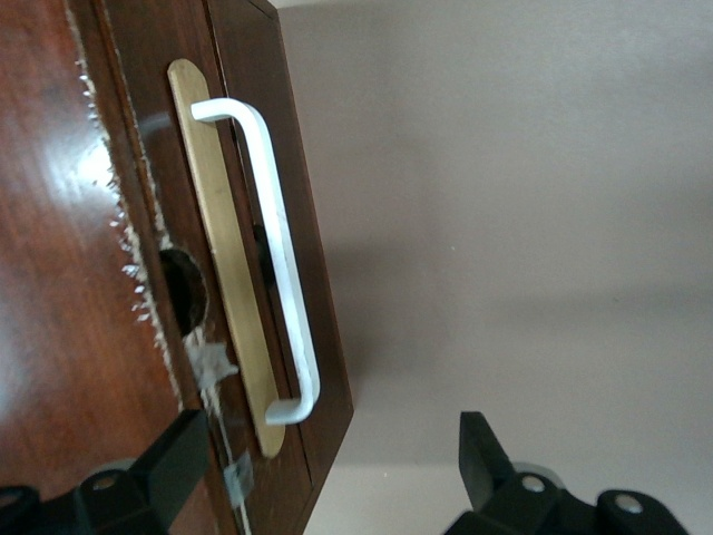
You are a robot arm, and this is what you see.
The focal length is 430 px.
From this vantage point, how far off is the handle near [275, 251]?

around 208 millimeters

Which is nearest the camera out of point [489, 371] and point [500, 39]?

point [500, 39]

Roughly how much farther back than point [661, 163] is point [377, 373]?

around 89 millimeters

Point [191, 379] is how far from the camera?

around 179 millimeters

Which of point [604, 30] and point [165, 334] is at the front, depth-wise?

point [165, 334]

